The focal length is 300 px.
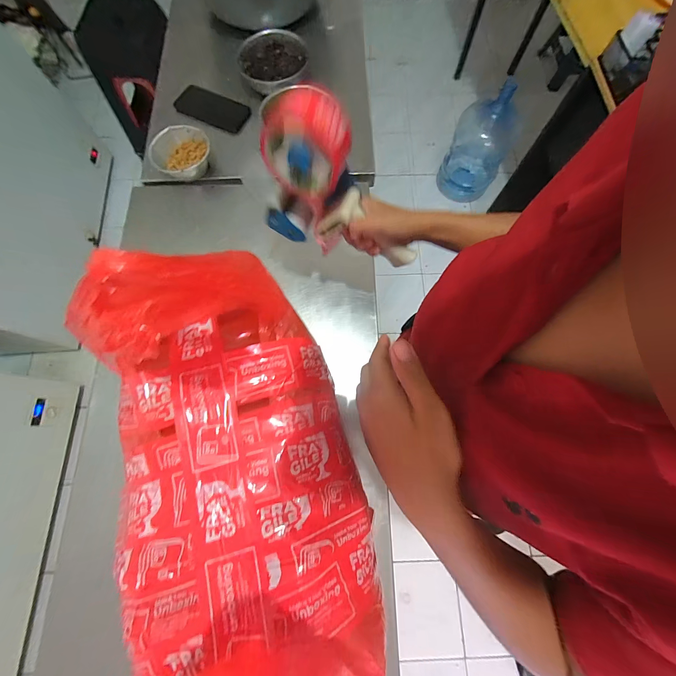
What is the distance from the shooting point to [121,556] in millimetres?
220

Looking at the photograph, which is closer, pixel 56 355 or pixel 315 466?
pixel 315 466

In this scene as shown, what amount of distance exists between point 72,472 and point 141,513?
1475mm

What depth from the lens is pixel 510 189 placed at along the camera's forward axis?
1.113 m

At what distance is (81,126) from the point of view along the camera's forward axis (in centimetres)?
131.0

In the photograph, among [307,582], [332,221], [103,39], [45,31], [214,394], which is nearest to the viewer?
[307,582]

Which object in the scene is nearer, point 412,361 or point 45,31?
point 412,361

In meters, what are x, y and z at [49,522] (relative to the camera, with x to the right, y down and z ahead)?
(-1.217, 0.776, 1.246)

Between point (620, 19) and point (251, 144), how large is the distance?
140.6cm

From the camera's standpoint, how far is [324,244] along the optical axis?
1.456ft

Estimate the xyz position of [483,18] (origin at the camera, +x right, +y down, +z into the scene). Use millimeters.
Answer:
(854, -1880, 1738)

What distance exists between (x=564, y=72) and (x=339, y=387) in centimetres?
232.2

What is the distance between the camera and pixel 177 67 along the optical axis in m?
0.717

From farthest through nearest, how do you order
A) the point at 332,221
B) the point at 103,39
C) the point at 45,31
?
the point at 45,31 → the point at 103,39 → the point at 332,221

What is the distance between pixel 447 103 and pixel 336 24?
4.161 feet

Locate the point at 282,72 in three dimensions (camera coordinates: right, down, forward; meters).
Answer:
(-0.129, -0.614, 0.683)

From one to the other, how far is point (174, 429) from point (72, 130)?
176.0 cm

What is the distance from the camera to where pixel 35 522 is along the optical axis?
121.6 cm

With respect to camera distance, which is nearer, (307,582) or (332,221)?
(307,582)

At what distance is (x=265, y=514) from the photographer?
215 mm

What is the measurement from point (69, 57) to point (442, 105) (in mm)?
1987

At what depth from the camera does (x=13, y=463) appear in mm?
1240

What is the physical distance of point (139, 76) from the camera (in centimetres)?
116.0
